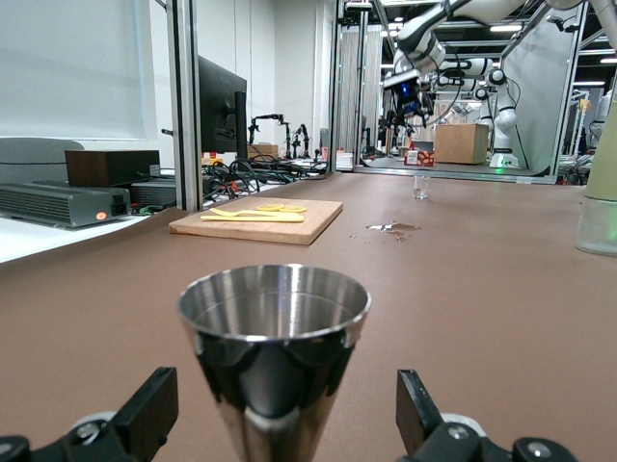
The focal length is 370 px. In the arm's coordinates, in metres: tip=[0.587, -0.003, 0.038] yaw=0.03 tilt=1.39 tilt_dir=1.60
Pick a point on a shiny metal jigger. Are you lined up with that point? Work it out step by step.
Shiny metal jigger: at (274, 328)
Spot straight below the gripper: (288, 376)
Error right in the picture ≈ -0.006 m
Error up in the picture ≈ 0.005 m
Picture right, in the arm's axes = (cos(yaw), sin(yaw)) = (cos(0.03), sin(0.03)) = (1.000, 0.030)
Picture up, in the arm's axes = (-sin(yaw), cos(yaw)) = (-0.030, 1.000)
Move = error right * picture right + error up * picture up = -0.006 * (1.000, 0.030) + 0.005 * (-0.030, 1.000) = (-0.006, 0.005) m
Target = tip + move = (0.587, -0.003) + (-0.006, 0.005) = (0.581, 0.002) m
Length of the move = sqrt((-0.006)^2 + 0.005^2) = 0.008 m
Lined up (within 0.02 m)? 0.008 < 0.02, so yes
